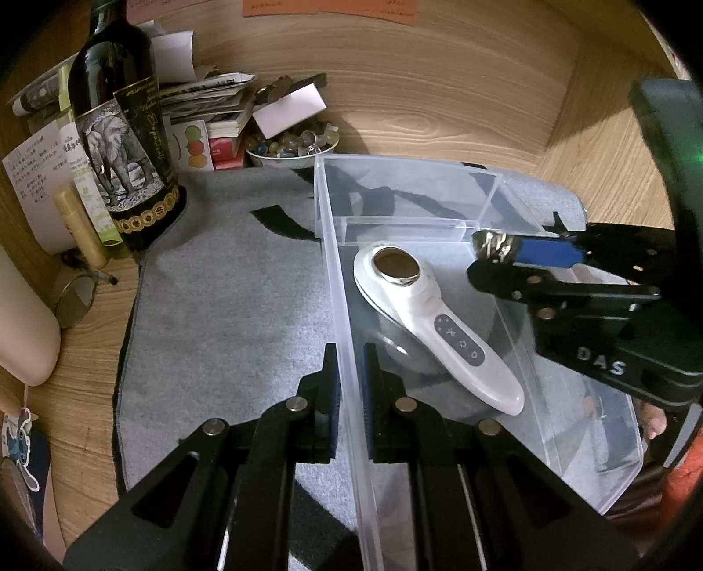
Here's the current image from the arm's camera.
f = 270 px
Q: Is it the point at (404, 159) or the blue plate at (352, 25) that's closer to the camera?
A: I can't find the blue plate in this picture.
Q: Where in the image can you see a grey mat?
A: (229, 299)
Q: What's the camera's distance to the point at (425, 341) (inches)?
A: 6.2 inches.
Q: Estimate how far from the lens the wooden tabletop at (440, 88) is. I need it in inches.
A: 11.5 inches.
